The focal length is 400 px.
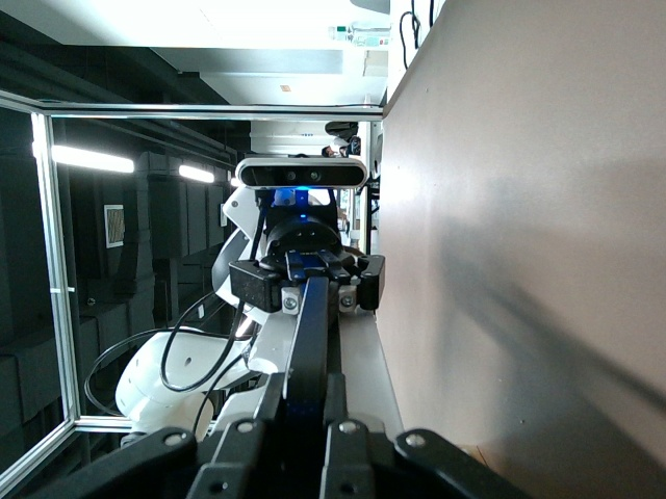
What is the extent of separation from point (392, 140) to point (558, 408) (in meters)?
0.930

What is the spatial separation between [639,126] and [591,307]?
0.325 ft

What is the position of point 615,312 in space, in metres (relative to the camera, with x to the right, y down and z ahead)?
(0.146, 0.032, 0.209)

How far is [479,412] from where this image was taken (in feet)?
1.325

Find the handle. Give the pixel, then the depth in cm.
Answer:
[311,334], 16.8 cm

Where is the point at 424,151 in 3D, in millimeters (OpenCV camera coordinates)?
(151, -171, 687)

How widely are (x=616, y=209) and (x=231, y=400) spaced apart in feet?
0.694

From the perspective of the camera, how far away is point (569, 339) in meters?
0.249

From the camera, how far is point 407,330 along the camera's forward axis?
0.819m

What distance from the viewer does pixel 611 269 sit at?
0.695 feet

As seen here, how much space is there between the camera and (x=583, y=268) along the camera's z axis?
237 millimetres

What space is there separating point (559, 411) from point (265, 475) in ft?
0.735

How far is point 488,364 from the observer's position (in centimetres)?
38.1

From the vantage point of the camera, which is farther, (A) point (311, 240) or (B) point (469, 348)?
(B) point (469, 348)

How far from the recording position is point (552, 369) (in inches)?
10.59

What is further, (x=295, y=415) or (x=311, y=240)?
(x=311, y=240)

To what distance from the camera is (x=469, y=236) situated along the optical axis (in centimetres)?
44.2

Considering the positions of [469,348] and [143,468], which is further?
[469,348]
